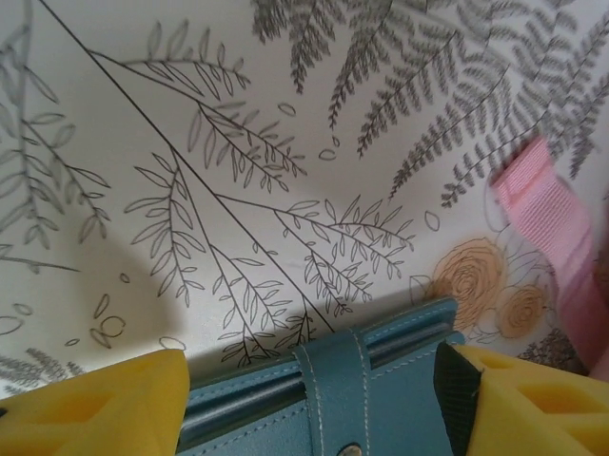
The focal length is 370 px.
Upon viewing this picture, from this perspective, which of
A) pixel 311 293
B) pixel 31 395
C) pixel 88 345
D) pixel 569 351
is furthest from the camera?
pixel 569 351

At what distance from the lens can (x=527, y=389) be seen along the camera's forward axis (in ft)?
0.232

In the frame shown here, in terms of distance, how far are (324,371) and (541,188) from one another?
4.18 inches

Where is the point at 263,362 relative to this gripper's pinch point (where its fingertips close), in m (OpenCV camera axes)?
(-0.015, 0.006, 0.019)

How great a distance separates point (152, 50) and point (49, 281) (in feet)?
0.192

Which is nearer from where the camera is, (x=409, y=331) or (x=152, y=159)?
(x=152, y=159)

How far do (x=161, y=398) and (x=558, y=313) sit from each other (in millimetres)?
177

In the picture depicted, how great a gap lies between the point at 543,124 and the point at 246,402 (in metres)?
0.136

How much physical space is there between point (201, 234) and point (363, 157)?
0.051 m

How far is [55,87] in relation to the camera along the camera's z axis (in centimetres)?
7.6

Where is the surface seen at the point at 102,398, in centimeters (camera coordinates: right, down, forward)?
(-4.0, 3.3, 7.1)

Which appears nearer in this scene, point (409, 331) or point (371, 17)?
point (371, 17)

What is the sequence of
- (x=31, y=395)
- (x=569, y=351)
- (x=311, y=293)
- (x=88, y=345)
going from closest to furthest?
(x=31, y=395), (x=88, y=345), (x=311, y=293), (x=569, y=351)

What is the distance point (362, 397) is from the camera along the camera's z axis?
115 mm

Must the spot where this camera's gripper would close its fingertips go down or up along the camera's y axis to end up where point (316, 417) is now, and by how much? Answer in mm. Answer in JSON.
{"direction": "down", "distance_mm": 22}

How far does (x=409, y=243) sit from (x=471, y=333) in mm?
59

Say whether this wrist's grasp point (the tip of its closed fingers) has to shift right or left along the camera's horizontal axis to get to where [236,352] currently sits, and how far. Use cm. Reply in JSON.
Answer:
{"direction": "left", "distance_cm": 2.4}

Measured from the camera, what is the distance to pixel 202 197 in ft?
0.308

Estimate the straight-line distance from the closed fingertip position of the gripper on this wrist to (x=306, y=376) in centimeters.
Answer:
1.6

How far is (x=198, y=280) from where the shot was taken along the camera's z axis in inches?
3.96

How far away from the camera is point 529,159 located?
0.132 metres

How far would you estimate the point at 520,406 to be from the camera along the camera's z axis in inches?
2.46

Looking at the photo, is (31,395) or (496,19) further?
(496,19)

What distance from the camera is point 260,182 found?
0.099 metres

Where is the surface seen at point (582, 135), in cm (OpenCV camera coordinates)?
(10.5, -3.6, 14.0)

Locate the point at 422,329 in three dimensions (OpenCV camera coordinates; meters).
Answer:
(0.040, 0.035, 0.128)

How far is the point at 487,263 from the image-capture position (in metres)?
0.143
